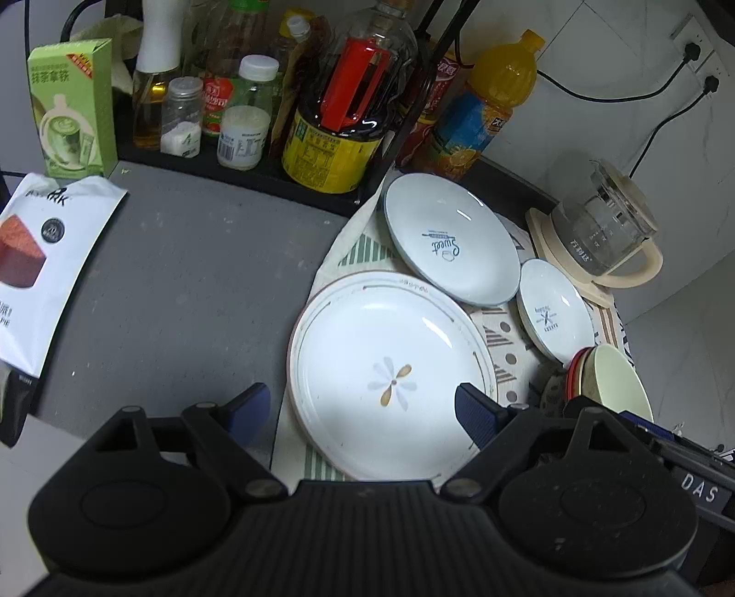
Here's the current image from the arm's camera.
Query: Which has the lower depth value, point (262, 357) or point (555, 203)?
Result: Point (262, 357) is nearer the lens.
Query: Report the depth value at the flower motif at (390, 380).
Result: Close to 300 mm.
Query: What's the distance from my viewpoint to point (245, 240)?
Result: Its depth is about 323 mm.
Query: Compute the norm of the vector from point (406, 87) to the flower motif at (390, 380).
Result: 279 mm
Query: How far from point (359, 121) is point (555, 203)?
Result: ~468 mm
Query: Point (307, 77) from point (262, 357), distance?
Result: Roughly 278 mm.
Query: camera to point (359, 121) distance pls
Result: It's roughly 299 mm from the lens.
